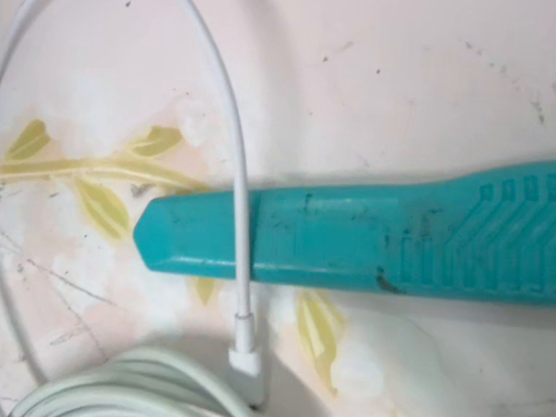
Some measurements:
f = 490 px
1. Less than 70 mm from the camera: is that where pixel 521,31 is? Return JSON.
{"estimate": false}
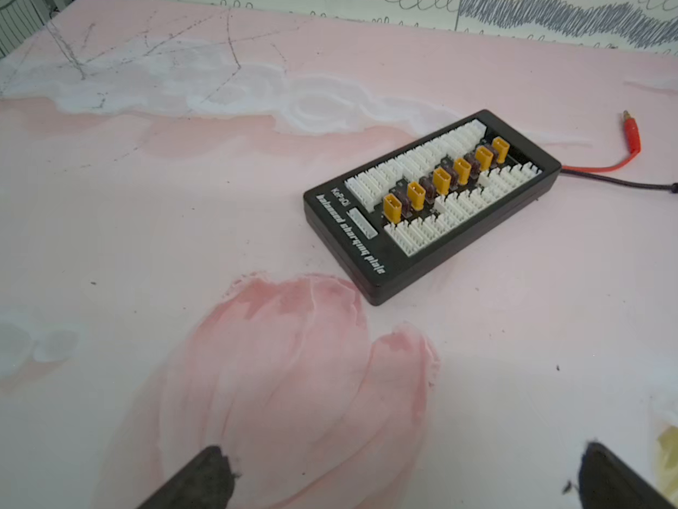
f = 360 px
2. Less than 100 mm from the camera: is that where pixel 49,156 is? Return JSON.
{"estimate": false}
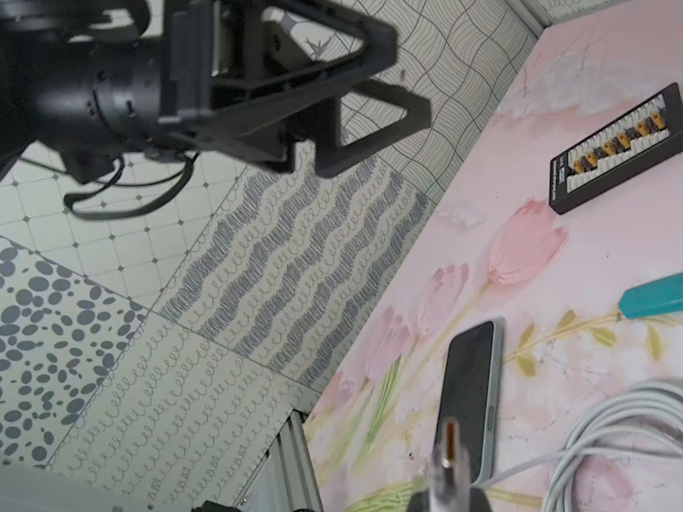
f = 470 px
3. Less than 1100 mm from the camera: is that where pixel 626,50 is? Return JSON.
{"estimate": true}
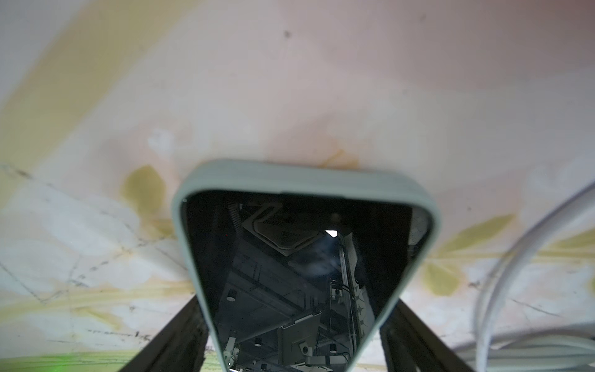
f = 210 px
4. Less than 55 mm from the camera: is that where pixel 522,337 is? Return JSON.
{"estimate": false}
